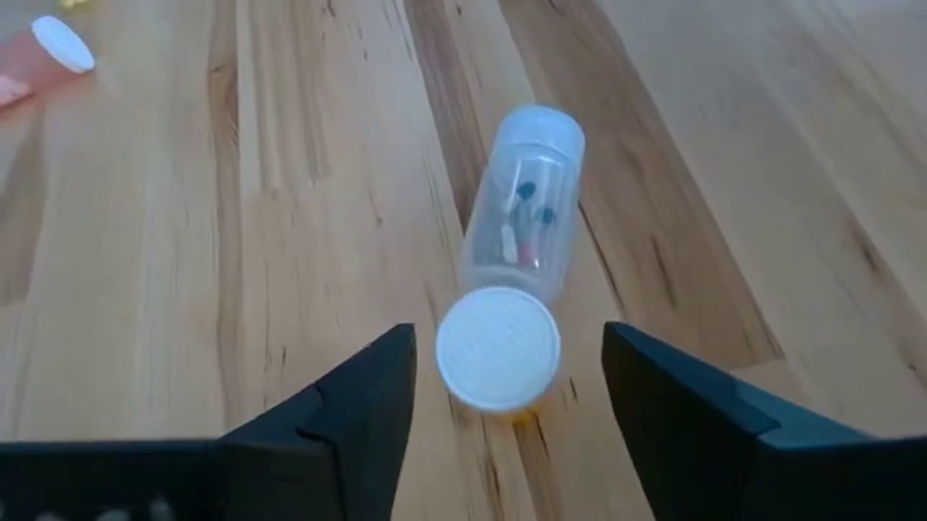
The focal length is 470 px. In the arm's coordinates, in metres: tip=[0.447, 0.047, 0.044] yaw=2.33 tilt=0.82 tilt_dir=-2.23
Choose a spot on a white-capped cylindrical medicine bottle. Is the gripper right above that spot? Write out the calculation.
White-capped cylindrical medicine bottle: at (526, 207)
Going straight down, the gripper lands at: (517, 340)
Offset right in the image ≈ 0.003 m
Offset up in the image ≈ 0.052 m
Image right, in the arm's axes = (cos(yaw), sin(yaw)) = (cos(2.33), sin(2.33)) = (-0.688, 0.725)
Image up, in the arm's axes = (-sin(yaw), cos(yaw)) = (-0.725, -0.688)
Move = offset right × image right + offset up × image up = 0.003 × (-0.688, 0.725) + 0.052 × (-0.725, -0.688) = (-0.040, -0.034) m
Target = tip + move = (0.447, 0.047) + (-0.040, -0.034) = (0.407, 0.013) m
Distance to move = √((-0.040)² + (-0.034)²) = 0.052 m
Lined up (within 0.02 m)? 0.052 ≥ 0.02, so no
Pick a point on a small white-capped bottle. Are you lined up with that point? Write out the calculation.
Small white-capped bottle: at (497, 342)
Going straight down, the gripper lands at: (517, 340)
Offset right in the image ≈ -0.003 m
Offset up in the image ≈ -0.004 m
Image right, in the arm's axes = (cos(yaw), sin(yaw)) = (cos(2.33), sin(2.33)) = (-0.688, 0.725)
Image up, in the arm's axes = (-sin(yaw), cos(yaw)) = (-0.725, -0.688)
Move = offset right × image right + offset up × image up = -0.003 × (-0.688, 0.725) + (-0.004) × (-0.725, -0.688) = (0.005, 0.001) m
Target = tip + move = (0.447, 0.047) + (0.005, 0.001) = (0.452, 0.048) m
Distance to move = √(0.005² + 0.001²) = 0.005 m
Lined up (within 0.02 m)? 0.005 < 0.02, so yes
